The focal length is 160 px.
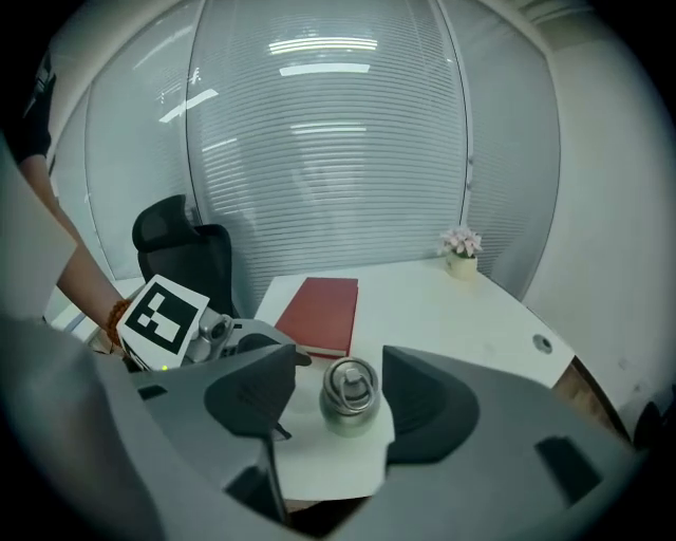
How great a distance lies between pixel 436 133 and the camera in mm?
435

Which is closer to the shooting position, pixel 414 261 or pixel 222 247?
pixel 222 247

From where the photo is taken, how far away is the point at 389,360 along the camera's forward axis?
0.09 m

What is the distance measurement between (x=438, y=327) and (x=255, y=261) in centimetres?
65.1

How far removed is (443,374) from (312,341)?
28.3 centimetres

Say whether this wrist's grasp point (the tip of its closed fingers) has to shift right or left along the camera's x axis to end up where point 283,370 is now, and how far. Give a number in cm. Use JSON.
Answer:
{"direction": "left", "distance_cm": 2.4}

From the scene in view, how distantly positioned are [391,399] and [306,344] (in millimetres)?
241

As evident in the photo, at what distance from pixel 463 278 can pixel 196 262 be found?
0.91 metres

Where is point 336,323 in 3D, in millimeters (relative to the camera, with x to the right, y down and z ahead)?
(-4, 121, 337)

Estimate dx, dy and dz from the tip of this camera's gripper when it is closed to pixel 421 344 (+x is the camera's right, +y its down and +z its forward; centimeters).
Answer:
(18.6, 11.0, 19.1)

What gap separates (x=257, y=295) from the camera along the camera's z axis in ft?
2.16

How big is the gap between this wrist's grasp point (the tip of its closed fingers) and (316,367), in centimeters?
22.0

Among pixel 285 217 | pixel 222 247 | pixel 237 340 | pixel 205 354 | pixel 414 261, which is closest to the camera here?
pixel 205 354

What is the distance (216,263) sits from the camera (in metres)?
0.45

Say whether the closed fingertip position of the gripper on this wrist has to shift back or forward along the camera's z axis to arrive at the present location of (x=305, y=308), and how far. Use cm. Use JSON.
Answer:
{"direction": "forward", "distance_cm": 27.4}

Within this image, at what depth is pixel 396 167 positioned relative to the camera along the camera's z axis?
19.57 inches

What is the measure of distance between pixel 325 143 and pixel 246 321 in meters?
0.55

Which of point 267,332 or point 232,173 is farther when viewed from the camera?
point 232,173

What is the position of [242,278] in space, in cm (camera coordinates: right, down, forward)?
(-40.7, 4.2, 61.8)

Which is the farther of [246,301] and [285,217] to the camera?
[246,301]

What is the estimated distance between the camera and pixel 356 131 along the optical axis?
0.43 meters

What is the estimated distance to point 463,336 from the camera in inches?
11.55

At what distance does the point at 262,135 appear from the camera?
408 millimetres

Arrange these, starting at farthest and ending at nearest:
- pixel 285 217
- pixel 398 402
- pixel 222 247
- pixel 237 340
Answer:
pixel 285 217
pixel 222 247
pixel 237 340
pixel 398 402

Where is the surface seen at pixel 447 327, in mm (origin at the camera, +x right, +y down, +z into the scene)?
(262, 141, 326)

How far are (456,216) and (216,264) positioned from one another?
3.136 feet

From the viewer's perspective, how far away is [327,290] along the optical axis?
1.460ft
